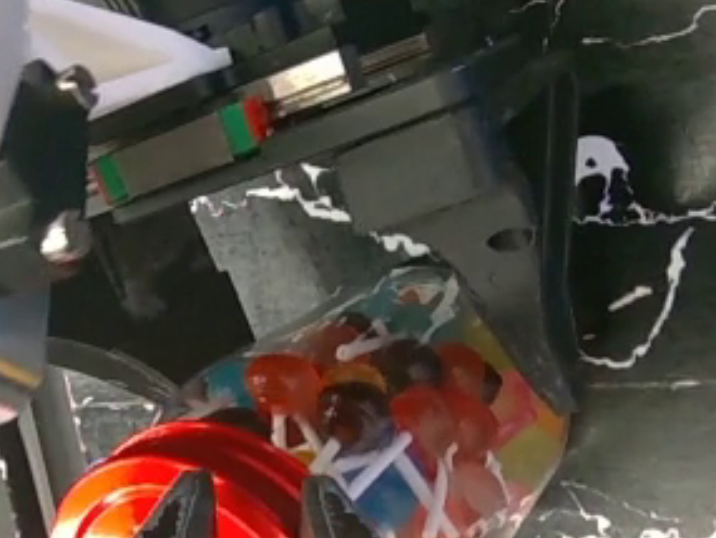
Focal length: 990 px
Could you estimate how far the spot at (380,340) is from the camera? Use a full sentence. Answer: The range from the camera to the spot at (380,340) is 20.9 centimetres.
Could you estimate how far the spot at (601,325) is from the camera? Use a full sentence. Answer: The range from the camera to the spot at (601,325) is 25.5 centimetres.
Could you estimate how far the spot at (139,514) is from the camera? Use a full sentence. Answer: The range from the camera to the spot at (139,514) is 16.0 centimetres.
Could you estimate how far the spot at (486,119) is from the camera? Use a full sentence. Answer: The range from the camera to the spot at (486,119) is 14.3 centimetres.
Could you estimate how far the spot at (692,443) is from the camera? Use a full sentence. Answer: The range from the camera to the spot at (692,443) is 24.9 centimetres.
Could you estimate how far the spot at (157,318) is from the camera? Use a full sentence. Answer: The range from the camera to the spot at (157,318) is 23.0 centimetres.
